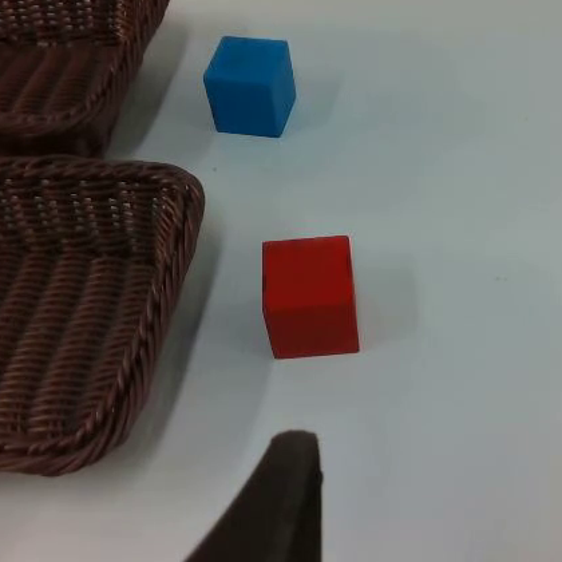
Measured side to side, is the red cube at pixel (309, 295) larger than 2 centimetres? yes
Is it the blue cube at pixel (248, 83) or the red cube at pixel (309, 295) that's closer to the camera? the red cube
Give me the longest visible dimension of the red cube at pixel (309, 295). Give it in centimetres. about 6.8 centimetres
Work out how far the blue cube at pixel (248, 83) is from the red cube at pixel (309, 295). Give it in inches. about 7.6 inches
